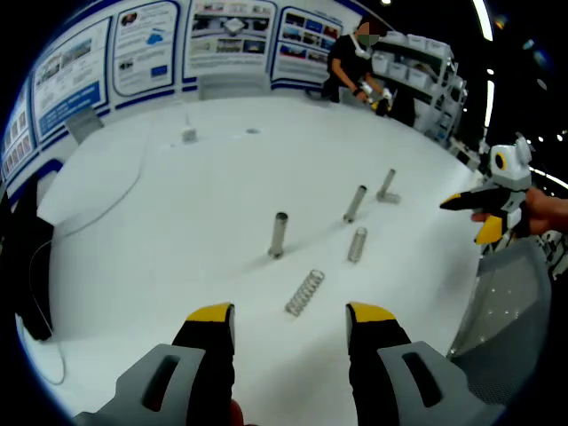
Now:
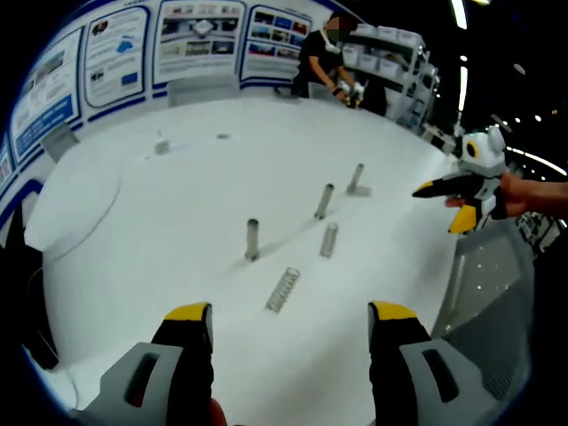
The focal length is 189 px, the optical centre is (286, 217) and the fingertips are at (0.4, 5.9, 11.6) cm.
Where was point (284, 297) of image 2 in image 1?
[306, 301]
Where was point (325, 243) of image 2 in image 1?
[353, 248]
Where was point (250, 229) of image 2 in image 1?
[278, 224]
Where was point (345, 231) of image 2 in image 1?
[373, 237]
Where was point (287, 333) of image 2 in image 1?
[305, 339]
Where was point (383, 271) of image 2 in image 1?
[407, 281]
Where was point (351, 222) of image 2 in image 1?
[379, 228]
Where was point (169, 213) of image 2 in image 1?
[191, 201]
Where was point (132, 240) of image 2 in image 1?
[150, 225]
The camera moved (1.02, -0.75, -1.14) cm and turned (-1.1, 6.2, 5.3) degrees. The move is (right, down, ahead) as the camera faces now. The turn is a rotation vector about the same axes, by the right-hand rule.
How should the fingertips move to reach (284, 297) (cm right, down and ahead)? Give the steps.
Same point in image 1: (306, 301)
Lens distortion: small
Corrected for the turn = (306, 301) rotated by (1.1, -6.2, -5.3) degrees = (293, 295)
Disparity in x = 293 - 284 = 9 px, too small to triangulate
Depth by eye ~ 18.9 cm
Right of the camera ~ -0.2 cm
Down from the camera ~ 8.6 cm
From the fingertips = (right, down, depth) - fingertips = (-0.2, 8.6, 18.9) - (0.4, 5.9, 11.6) = (-0.6, 2.7, 7.3) cm
Between the fingers? no
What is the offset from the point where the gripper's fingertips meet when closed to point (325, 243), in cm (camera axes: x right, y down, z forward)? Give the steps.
Same point in image 1: (353, 248)
Lens distortion: small
Corrected for the turn = (353, 248) rotated by (1.1, -6.2, -5.3) degrees = (333, 238)
Disparity in x = 333 - 325 = 8 px, too small to triangulate
Depth by eye ~ 24.2 cm
Right of the camera ~ 5.0 cm
Down from the camera ~ 3.5 cm
From the fingertips = (right, down, depth) - fingertips = (5.0, 3.5, 24.2) - (0.4, 5.9, 11.6) = (4.6, -2.4, 12.6) cm
Between the fingers? no
